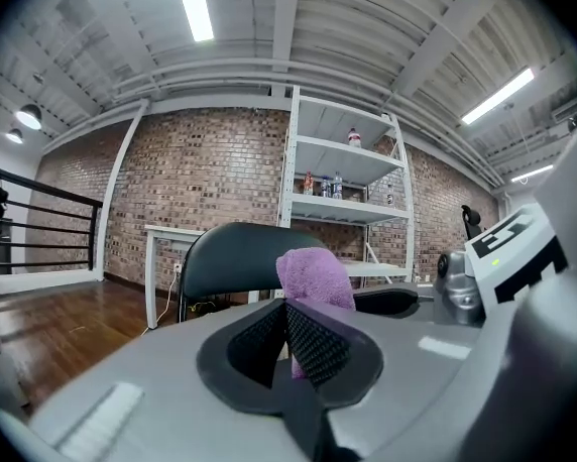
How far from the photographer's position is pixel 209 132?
147.7 cm

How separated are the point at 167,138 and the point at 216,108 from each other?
28.85 inches

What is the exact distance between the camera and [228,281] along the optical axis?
1.021ft

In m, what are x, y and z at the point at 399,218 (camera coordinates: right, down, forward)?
(0.879, -0.094, 1.054)

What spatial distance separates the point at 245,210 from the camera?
1477 millimetres

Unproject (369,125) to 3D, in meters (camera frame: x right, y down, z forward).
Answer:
(0.764, -0.971, 1.149)

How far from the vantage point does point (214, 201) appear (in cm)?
143.8

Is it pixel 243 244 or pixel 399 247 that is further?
pixel 399 247

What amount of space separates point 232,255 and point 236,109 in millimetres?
2063

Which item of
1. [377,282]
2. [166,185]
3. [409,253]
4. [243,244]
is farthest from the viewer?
[377,282]

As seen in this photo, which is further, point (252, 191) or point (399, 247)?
point (399, 247)

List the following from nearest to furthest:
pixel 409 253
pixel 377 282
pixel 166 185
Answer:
pixel 409 253
pixel 166 185
pixel 377 282

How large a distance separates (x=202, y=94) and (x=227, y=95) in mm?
394

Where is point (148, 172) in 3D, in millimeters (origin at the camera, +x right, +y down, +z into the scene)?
(-1677, -694, 1351)

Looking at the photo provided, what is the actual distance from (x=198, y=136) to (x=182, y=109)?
646mm

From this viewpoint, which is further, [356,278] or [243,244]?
[356,278]

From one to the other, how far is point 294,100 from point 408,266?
1535 millimetres

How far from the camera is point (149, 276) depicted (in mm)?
785

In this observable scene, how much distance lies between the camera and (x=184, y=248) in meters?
0.88

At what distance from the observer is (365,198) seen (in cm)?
162.5

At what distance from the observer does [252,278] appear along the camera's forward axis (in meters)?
0.34

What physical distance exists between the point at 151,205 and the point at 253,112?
5.416ft

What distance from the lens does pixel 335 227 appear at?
156.2 centimetres
